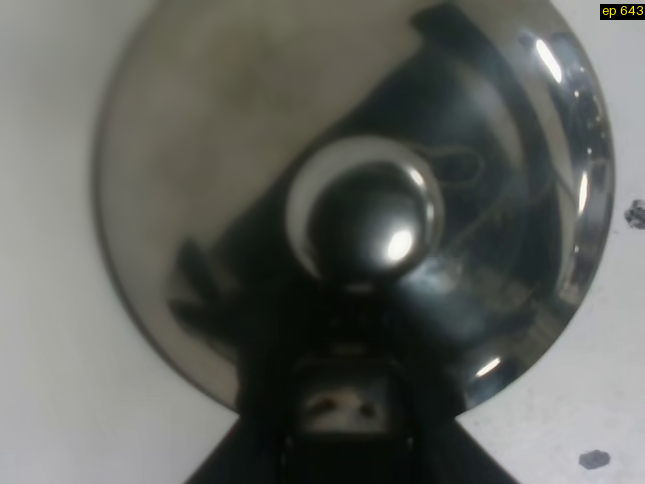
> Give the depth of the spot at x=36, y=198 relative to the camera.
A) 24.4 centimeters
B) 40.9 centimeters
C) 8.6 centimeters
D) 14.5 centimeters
A) 24.4 centimeters
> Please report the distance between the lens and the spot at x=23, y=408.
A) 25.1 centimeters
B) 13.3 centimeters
A) 25.1 centimeters
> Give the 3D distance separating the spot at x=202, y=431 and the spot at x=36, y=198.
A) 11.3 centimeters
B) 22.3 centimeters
A) 11.3 centimeters
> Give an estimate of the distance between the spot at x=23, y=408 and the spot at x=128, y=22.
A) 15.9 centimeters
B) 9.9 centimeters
A) 15.9 centimeters
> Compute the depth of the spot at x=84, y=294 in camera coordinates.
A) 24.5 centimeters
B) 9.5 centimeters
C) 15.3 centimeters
A) 24.5 centimeters
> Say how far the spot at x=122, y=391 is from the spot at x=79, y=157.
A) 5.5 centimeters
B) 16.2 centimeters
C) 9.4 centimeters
C) 9.4 centimeters
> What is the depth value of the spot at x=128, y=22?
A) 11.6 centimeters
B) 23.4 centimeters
B) 23.4 centimeters
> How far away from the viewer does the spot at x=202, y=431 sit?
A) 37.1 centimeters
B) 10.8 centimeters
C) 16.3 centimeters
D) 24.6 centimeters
D) 24.6 centimeters
